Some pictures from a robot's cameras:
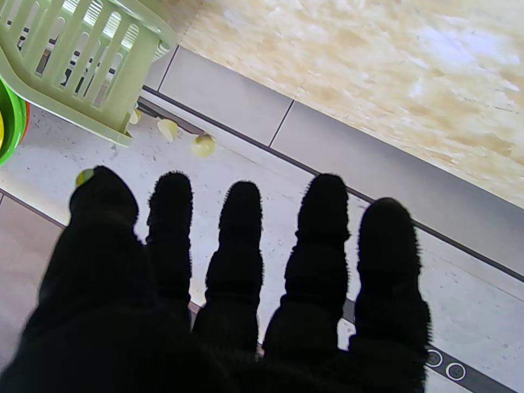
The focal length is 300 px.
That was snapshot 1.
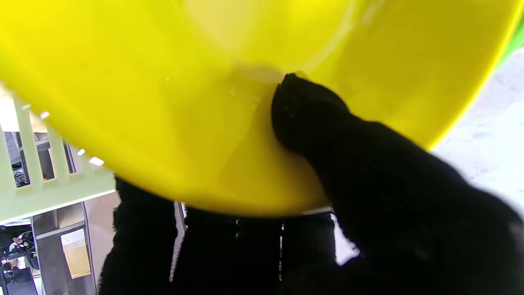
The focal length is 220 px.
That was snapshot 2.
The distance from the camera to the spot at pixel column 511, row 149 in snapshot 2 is 9.3 inches.
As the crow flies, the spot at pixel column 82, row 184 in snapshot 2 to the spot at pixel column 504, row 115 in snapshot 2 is 16.8 inches.
